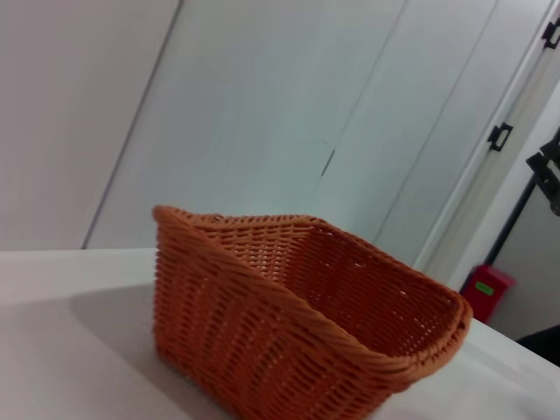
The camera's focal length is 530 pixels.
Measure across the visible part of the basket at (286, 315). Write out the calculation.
Real size ≈ 23.3 cm
Edge pixels: (155, 309), (466, 330)
Apparent size = √((466 − 155)² + (330 − 309)²) = 312 px
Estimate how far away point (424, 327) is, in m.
0.491
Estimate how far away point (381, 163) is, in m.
0.887
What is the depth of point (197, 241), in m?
0.318
